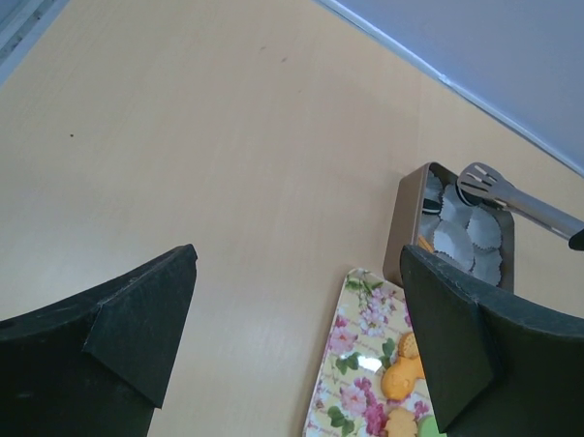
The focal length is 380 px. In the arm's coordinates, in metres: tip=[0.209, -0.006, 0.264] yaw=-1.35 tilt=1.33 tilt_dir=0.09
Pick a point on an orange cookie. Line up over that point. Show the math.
Orange cookie: pixel (401, 418)
Going straight down, the gripper lands at: (183, 323)
Error right in the picture ≈ 0.243 m
Error up in the picture ≈ -0.091 m
Picture right, in the arm's axes = (cos(yaw), sin(yaw)) = (cos(-1.35), sin(-1.35)) = (0.219, -0.976)
Picture up, in the arm's axes = (-sin(yaw), cos(yaw)) = (0.976, 0.219)
Move = error right · picture right + error up · picture up = 0.243 · (0.219, -0.976) + (-0.091) · (0.976, 0.219) = (-0.036, -0.257) m
Goal = tip + move = (0.209, -0.006) + (-0.036, -0.257) = (0.173, -0.263) m
Distance to move = √((-0.036)² + (-0.257)²) = 0.260 m
Already lined up (within 0.02 m)? 0.260 ≥ 0.02, so no
